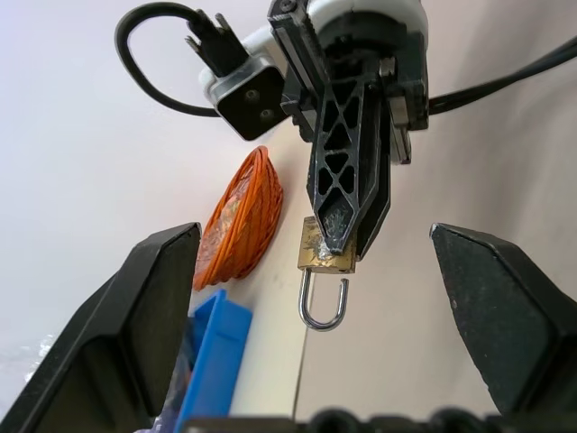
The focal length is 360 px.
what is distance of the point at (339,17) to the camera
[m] About 0.149 metres.
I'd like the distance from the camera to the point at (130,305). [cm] Its depth is about 6.3 centimetres.
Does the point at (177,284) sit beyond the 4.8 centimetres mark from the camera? yes
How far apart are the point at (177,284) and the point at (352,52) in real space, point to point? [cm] 11.6 centimetres or so.
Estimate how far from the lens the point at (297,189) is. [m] It's about 0.552 metres away.
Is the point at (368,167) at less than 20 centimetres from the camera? yes
